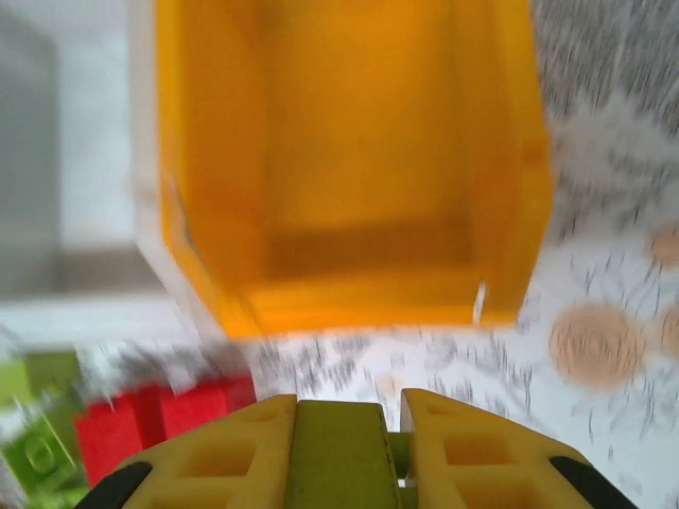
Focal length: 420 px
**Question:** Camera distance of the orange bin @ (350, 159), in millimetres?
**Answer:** 203 millimetres

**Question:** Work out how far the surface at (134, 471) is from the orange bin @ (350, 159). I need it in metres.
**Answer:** 0.166 metres

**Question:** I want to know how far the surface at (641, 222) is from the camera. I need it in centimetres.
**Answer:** 18.5 centimetres

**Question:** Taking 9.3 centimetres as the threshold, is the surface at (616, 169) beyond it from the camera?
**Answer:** Yep

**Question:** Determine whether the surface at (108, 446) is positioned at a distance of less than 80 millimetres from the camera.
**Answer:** Nope

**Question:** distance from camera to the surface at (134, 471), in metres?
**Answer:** 0.061 metres

